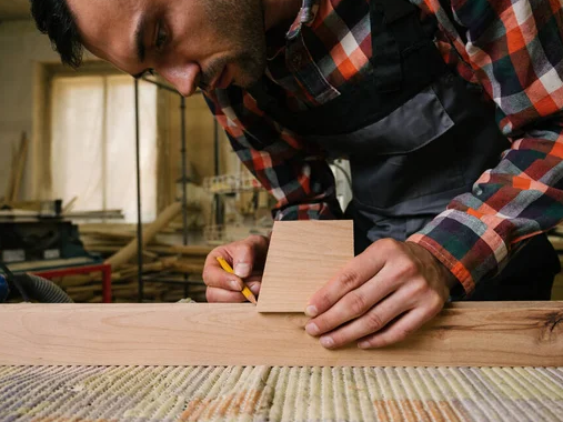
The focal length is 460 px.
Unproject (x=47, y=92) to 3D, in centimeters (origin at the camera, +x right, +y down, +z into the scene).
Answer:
(-252, -127, 505)

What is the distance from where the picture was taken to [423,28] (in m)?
0.83

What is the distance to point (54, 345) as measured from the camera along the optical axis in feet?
2.36

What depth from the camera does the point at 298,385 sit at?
590 mm

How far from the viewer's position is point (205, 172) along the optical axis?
4727 mm

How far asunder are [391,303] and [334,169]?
1.94 m

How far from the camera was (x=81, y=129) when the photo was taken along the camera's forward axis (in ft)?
16.3

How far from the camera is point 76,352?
2.34 ft

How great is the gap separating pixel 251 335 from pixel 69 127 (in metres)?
4.96

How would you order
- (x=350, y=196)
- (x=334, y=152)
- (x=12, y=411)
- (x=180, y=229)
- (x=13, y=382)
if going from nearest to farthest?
(x=12, y=411) < (x=13, y=382) < (x=334, y=152) < (x=350, y=196) < (x=180, y=229)

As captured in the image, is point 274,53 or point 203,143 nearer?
point 274,53

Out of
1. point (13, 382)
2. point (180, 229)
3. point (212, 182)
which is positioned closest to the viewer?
point (13, 382)

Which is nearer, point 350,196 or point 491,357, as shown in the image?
point 491,357

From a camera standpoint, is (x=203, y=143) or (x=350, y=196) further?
(x=203, y=143)

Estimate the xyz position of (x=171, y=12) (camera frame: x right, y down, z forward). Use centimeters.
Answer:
(-19, -35, 82)

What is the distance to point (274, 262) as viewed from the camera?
724 mm

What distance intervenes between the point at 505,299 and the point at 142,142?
4378 mm

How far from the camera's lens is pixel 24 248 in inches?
92.3

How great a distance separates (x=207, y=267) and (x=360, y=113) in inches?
17.8

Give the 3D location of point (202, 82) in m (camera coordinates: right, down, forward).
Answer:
(-0.16, -0.26, 0.95)

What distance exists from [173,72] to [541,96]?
0.65 metres

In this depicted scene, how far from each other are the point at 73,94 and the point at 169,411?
5199 mm

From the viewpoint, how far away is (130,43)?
82 centimetres
